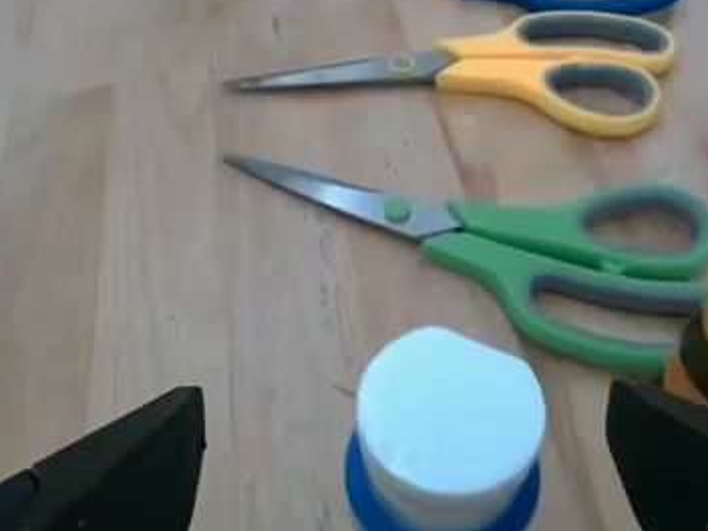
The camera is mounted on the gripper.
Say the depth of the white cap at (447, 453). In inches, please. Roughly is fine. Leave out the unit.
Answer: 4
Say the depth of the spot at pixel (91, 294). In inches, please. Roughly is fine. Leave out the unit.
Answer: 9
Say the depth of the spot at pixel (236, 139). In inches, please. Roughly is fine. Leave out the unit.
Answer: 11
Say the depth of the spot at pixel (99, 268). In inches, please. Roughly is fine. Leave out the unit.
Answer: 9
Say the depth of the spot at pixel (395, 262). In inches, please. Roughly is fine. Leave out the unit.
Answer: 9
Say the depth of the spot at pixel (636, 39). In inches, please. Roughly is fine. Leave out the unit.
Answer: 11
